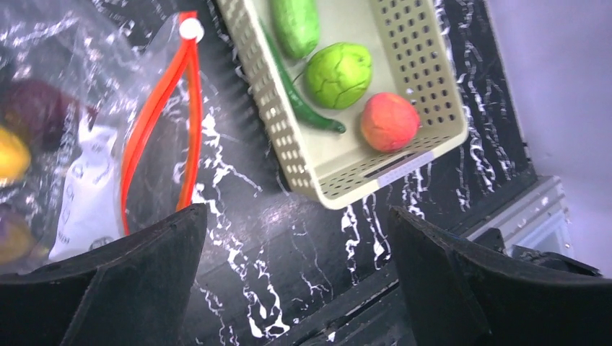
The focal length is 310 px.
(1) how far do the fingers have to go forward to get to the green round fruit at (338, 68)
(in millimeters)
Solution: 196
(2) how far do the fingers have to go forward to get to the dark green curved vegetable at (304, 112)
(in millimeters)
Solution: 184
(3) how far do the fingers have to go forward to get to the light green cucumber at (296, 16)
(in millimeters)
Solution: 237
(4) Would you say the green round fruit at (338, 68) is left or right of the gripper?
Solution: right
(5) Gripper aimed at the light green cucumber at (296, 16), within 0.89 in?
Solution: Yep.
